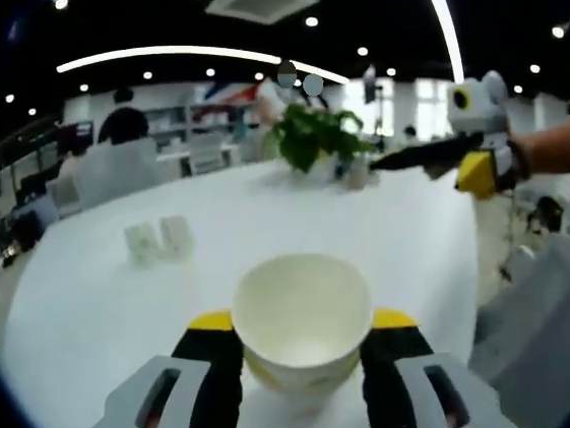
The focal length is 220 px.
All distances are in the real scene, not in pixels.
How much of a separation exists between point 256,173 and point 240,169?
0.594 ft

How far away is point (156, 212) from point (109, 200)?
48.7cm

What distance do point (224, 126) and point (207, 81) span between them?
1.380m

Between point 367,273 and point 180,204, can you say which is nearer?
point 367,273

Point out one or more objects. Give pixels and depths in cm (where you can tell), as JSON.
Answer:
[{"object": "potted plant", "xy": [318, 137], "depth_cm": 67.1}, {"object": "white paper cup", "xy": [301, 299]}]

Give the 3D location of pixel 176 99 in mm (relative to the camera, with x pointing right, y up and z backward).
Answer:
(-2680, 2804, -4276)

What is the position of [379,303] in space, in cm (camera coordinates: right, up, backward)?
(12.1, -11.5, -24.4)

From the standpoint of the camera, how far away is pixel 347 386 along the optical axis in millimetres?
145

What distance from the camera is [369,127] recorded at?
5.352m

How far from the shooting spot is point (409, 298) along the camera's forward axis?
0.242 metres

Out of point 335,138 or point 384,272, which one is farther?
point 335,138

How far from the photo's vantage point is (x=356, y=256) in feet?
1.149

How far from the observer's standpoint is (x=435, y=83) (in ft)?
12.165

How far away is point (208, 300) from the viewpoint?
26.4 centimetres

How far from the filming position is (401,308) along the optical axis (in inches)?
8.99

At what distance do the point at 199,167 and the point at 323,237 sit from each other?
2.656m

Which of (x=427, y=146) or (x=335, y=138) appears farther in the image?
(x=335, y=138)

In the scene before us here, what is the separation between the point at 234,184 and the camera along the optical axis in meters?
0.855
